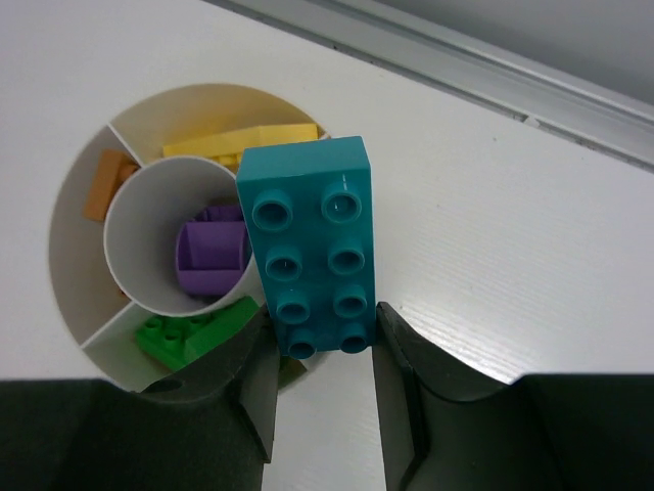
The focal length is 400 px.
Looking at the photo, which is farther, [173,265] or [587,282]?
[587,282]

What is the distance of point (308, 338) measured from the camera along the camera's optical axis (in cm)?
12.2

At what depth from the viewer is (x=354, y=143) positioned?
0.104 metres

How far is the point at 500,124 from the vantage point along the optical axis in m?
0.269

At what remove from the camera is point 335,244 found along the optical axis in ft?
0.342

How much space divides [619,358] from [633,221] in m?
0.089

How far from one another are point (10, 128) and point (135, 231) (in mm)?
212

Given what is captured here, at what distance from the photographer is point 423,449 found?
0.067 m

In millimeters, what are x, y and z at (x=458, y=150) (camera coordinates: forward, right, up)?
(270, 85, 65)

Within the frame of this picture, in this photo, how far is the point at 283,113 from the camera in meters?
0.186

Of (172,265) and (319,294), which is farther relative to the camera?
(172,265)

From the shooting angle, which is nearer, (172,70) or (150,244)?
(150,244)

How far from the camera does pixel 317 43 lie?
0.294 meters

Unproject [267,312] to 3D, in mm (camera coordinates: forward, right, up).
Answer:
(128, -21, -20)

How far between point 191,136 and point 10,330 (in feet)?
0.672

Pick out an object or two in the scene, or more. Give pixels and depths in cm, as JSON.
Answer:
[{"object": "dish", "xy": [63, 237], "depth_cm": 18.8}, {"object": "teal brick", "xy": [307, 240], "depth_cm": 10.4}]

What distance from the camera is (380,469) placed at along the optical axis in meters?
0.255

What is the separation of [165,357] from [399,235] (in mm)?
158
